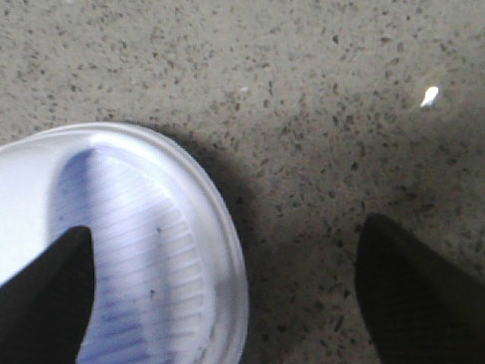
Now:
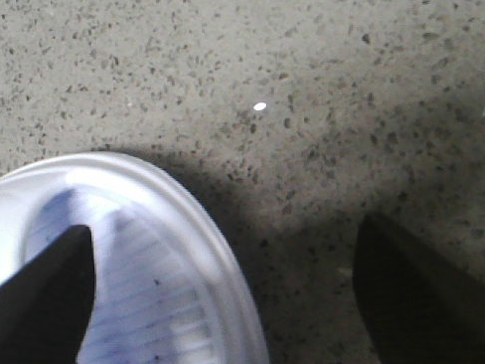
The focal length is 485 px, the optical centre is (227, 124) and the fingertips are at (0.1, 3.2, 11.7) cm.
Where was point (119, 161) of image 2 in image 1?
[130, 128]
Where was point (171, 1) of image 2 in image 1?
out of view
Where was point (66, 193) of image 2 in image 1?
[86, 153]
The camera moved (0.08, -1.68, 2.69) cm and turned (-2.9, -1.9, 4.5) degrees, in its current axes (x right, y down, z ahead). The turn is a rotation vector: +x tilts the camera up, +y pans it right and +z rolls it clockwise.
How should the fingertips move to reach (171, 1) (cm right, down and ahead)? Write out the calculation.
Match in image 1: out of view, so can't triangulate
Depth by eye: about 16.9 cm
Right of the camera = (x - centre x) * depth / focal length = (171 - 227) * 16.9 / 485 = -2.0 cm
Down from the camera = (y - centre y) * depth / focal length = (1 - 124) * 16.9 / 485 = -4.3 cm
Offset = (right, down, depth) - fingertips = (-2.0, -4.3, 16.9) - (0.1, 3.2, 11.7) = (-2.1, -7.5, 5.2) cm
Is that point where the fingertips would close? no
